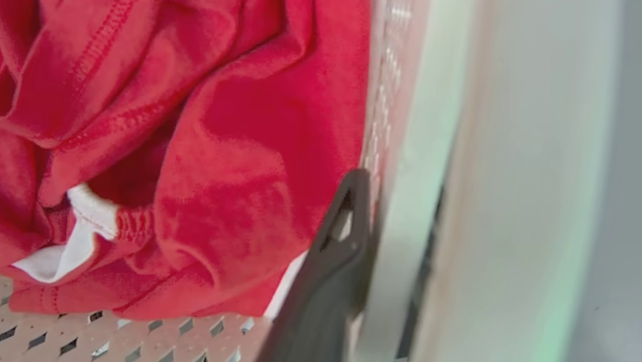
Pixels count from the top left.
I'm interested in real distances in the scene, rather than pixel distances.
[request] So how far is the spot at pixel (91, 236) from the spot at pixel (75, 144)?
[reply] about 3.5 centimetres
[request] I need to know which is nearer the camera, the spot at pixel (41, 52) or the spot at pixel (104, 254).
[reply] the spot at pixel (41, 52)
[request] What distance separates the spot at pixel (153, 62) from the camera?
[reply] about 16.3 centimetres
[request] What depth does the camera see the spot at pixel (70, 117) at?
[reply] about 17.1 centimetres
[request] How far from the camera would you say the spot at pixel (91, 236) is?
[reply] about 18.4 centimetres
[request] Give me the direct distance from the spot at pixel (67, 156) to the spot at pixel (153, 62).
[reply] about 4.9 centimetres
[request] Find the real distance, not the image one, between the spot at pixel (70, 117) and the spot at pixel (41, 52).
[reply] about 2.3 centimetres
